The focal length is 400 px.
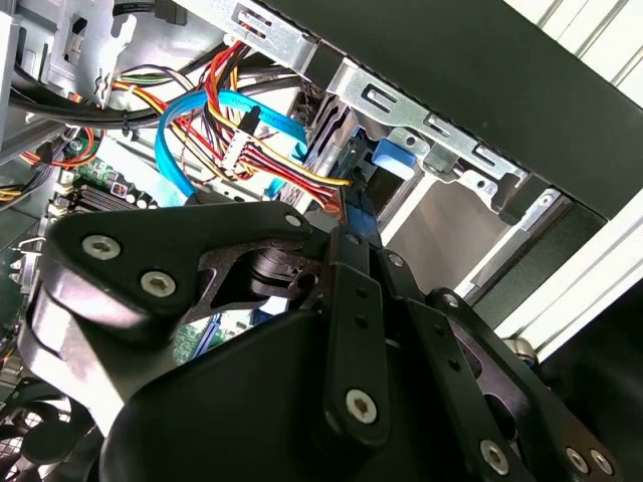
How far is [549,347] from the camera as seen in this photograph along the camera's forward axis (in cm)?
42.3

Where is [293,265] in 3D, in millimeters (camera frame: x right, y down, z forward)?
(-7, 8, 113)

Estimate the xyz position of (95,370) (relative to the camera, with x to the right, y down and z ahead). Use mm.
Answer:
(-37, 22, 65)

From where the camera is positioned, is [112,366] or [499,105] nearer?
[112,366]

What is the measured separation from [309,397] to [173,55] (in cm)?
27.8

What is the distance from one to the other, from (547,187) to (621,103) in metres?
0.04

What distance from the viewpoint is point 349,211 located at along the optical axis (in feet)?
0.48

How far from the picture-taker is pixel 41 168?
266mm

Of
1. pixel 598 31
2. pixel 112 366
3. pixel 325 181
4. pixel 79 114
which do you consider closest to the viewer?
pixel 112 366

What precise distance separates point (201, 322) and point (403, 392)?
34.0 centimetres

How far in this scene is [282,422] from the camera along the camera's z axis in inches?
2.53

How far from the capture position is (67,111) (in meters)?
0.22

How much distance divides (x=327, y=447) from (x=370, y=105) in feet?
0.36

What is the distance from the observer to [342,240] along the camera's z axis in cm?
11.9

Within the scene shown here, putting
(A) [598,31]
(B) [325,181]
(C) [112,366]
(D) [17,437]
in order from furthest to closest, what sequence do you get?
1. (D) [17,437]
2. (A) [598,31]
3. (B) [325,181]
4. (C) [112,366]

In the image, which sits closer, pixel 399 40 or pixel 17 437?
pixel 399 40

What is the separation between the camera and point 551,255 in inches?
6.45

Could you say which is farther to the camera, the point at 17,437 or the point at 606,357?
the point at 606,357

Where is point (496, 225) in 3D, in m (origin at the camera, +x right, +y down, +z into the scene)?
(0.088, -0.007, 0.197)

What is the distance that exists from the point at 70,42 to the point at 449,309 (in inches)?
9.75

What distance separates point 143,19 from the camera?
264mm

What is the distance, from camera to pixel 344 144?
16.7 cm

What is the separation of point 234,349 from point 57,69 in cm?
23.6
